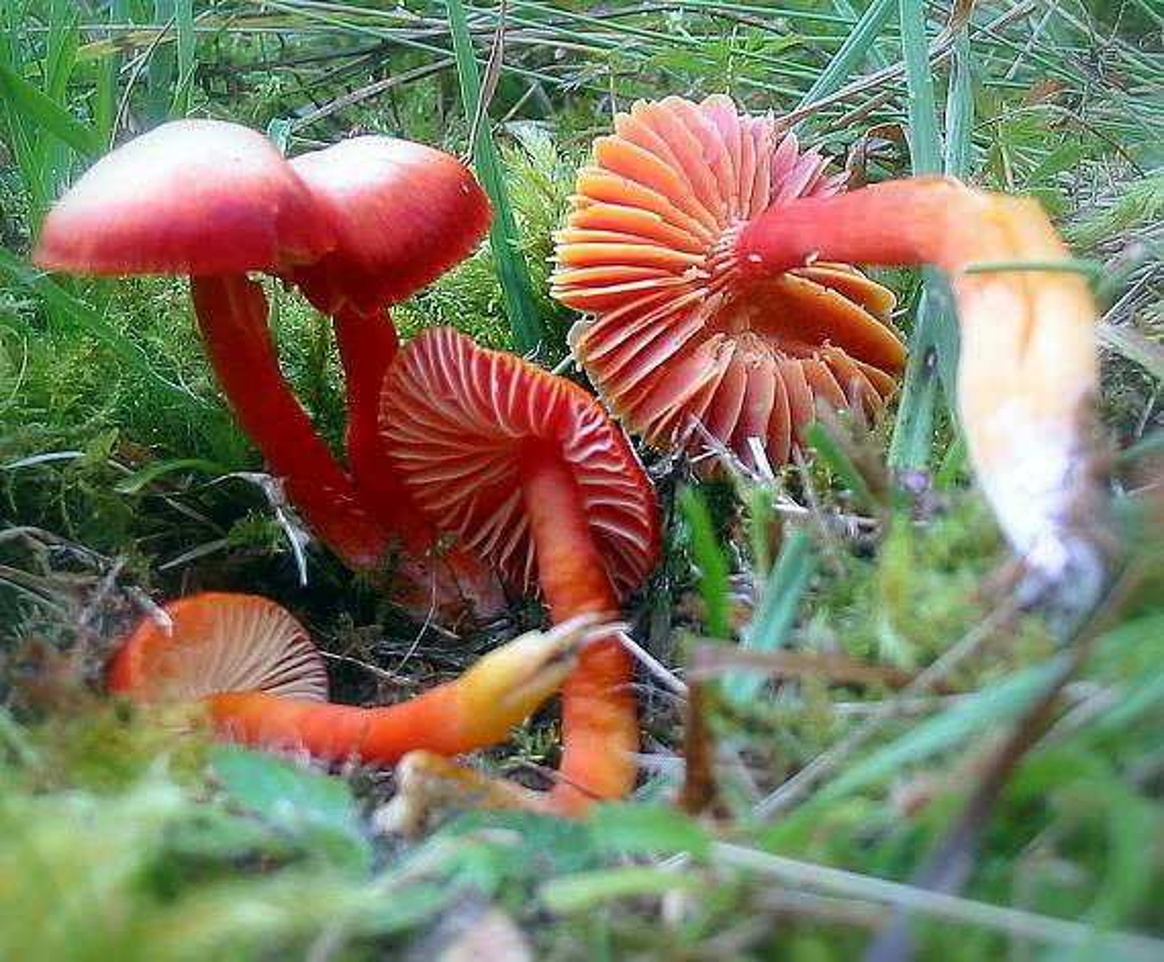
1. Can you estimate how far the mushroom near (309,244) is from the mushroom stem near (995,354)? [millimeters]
66 mm
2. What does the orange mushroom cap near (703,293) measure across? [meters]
0.036 m
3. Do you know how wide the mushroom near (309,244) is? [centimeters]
3.2 cm
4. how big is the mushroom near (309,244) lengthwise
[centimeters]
5.9 cm
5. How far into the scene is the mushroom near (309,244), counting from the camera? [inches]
7.5 in
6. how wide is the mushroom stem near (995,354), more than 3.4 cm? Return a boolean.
False
